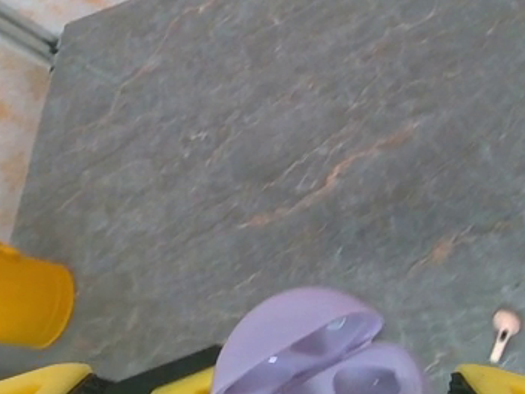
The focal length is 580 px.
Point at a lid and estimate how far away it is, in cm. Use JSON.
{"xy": [302, 329], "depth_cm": 13.5}
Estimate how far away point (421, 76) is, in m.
0.475
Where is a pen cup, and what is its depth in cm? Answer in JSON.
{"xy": [20, 299], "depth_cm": 56.9}
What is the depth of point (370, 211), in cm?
46.0
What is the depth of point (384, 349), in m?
0.141
